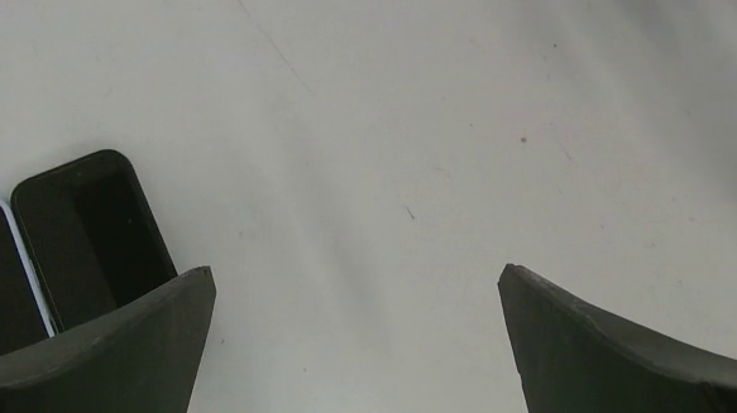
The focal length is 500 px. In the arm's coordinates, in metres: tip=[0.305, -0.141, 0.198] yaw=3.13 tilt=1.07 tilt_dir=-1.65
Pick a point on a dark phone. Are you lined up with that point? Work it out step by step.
Dark phone: at (85, 219)
Where the gripper would land if lowered straight down: (330, 286)
Gap right in the picture ≈ -0.158 m
Gap up in the picture ≈ 0.043 m
Picture right, in the arm's axes = (cos(yaw), sin(yaw)) = (cos(3.13), sin(3.13)) = (-1.000, 0.012)
Picture up, in the arm's axes = (-sin(yaw), cos(yaw)) = (-0.012, -1.000)
Move = gap right × picture right + gap up × picture up = -0.158 × (-1.000, 0.012) + 0.043 × (-0.012, -1.000) = (0.157, -0.045) m
New position = tip + move = (0.305, -0.141) + (0.157, -0.045) = (0.462, -0.186) m
Length of the move = √(0.157² + (-0.045)²) = 0.163 m
Lined up (within 0.02 m)? 0.163 ≥ 0.02, so no
